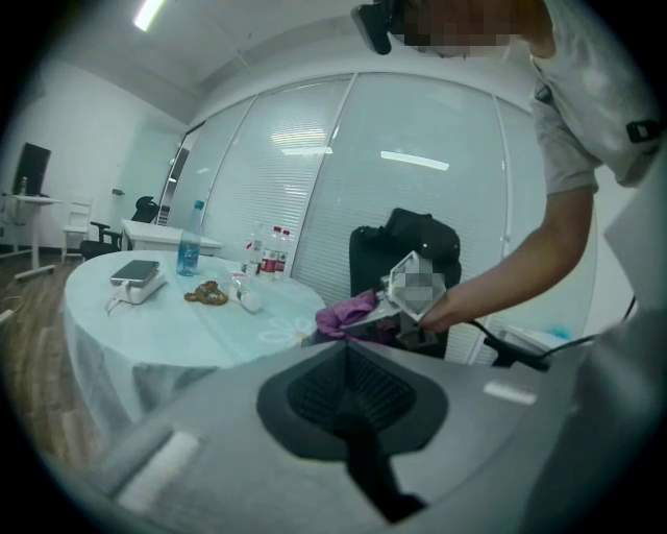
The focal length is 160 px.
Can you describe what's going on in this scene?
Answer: A person in a light short-sleeved top is reaching over beside a round table in a bright, office-like room. The table has a pale cloth on it, along with bottles and a few small items. Behind it are large glass panels with blinds, and there are more desks and chairs on the left.
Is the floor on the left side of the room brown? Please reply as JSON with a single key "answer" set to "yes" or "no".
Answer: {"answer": "yes"}
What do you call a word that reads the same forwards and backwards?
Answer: A palindrome
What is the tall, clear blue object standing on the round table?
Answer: It is a blue plastic bottle.
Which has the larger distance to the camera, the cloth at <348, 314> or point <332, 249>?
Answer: Point <332, 249> is more distant.
